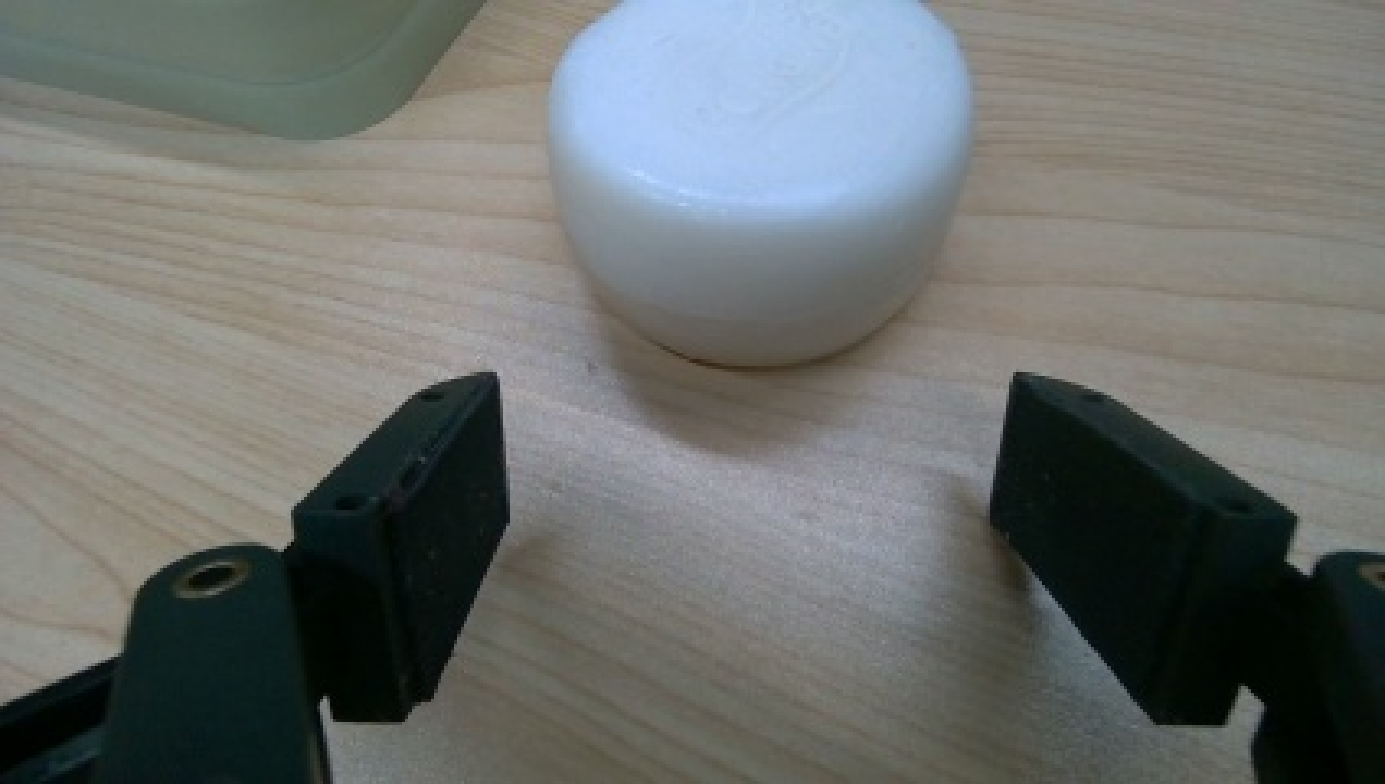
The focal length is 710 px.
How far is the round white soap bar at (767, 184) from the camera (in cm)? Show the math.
True span ~ 5.9 cm
Opposite edges: (553, 184), (961, 184)
Span in pixels = 961 - 553 = 408 px
Depth = focal length * true span / span in pixels = 710 * 5.9 / 408 = 10.3 cm
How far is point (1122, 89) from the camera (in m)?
0.151
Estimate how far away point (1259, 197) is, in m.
0.134
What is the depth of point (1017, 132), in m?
0.146
